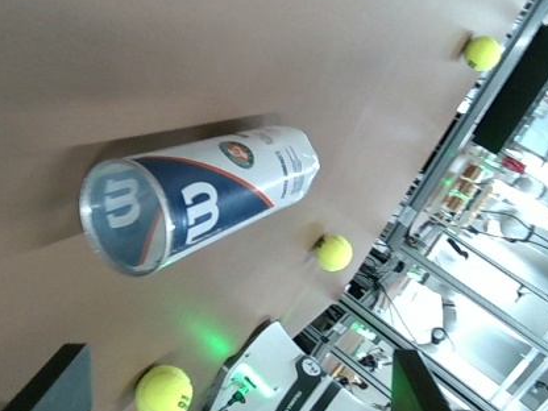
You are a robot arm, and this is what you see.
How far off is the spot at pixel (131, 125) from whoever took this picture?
32.4 centimeters

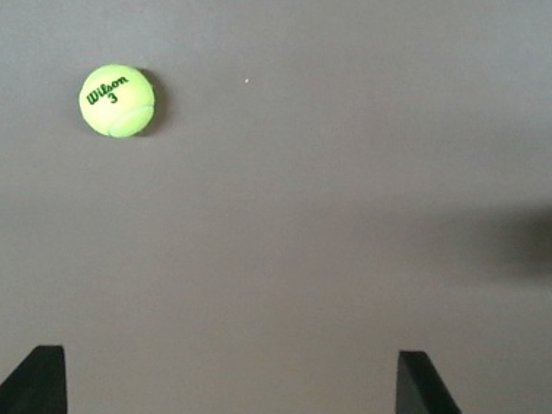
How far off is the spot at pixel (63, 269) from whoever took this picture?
60.3 centimeters

